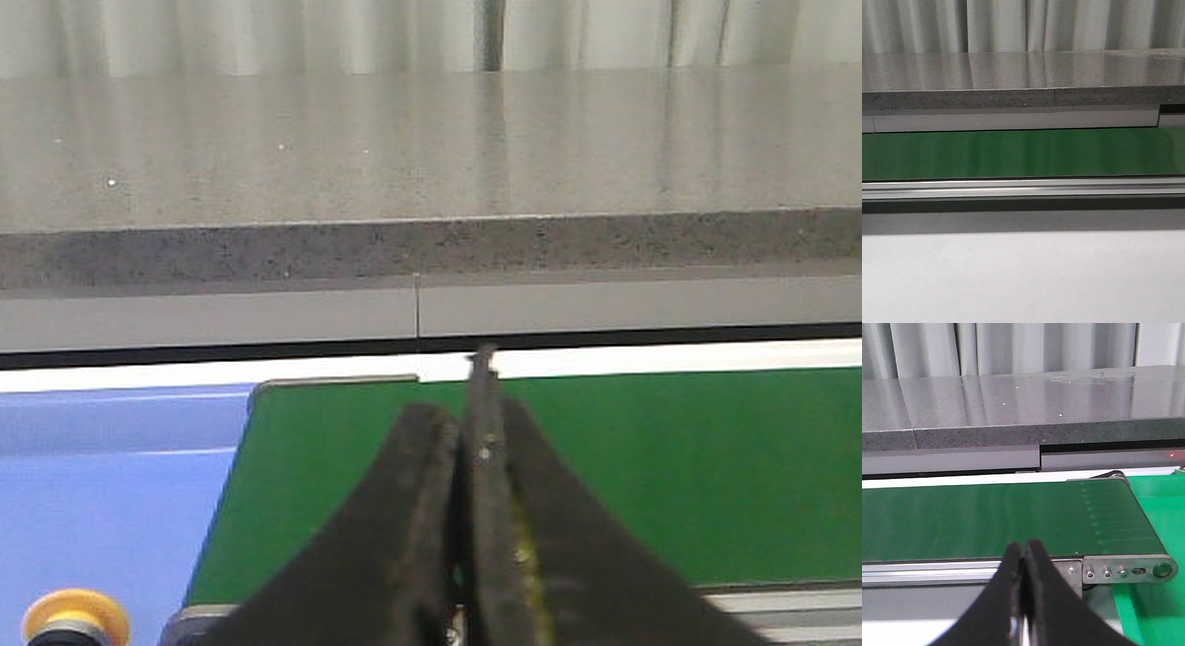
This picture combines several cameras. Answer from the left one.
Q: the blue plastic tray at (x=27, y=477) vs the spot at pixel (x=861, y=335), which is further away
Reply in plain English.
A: Farther: the spot at pixel (x=861, y=335)
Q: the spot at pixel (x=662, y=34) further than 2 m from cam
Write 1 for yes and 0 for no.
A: 0
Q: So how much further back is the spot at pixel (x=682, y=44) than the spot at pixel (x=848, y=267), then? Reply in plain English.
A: The spot at pixel (x=682, y=44) sits 0.554 m further back.
